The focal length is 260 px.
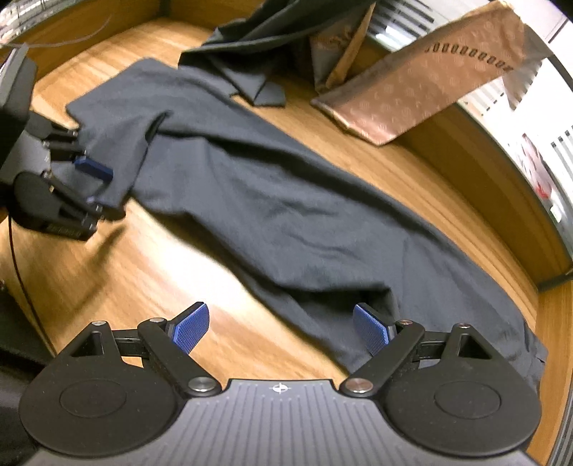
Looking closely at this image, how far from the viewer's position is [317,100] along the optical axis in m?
0.407

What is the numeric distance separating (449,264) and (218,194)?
0.328m

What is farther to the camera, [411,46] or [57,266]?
[411,46]

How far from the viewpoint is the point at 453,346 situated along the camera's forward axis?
0.232ft

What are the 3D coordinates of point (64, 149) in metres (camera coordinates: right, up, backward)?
(-0.194, 0.088, -0.170)

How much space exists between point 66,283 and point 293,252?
0.837 ft

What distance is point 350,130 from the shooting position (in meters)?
0.399

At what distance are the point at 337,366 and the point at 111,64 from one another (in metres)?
0.602

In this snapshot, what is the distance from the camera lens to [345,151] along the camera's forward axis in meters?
0.385

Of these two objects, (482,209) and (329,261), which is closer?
(329,261)

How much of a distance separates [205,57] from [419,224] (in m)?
0.451

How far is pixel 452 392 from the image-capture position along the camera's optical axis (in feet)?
0.155

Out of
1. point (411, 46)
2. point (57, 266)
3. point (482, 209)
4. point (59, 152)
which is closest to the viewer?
point (59, 152)

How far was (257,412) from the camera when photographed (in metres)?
0.049

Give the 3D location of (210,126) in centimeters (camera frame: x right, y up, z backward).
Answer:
(-9.1, 16.0, -32.3)

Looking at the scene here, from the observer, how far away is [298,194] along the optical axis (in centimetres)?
32.0

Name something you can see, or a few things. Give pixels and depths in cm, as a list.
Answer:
- tan patterned fabric [423,96]: 34.8 cm

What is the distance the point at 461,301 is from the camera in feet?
1.019
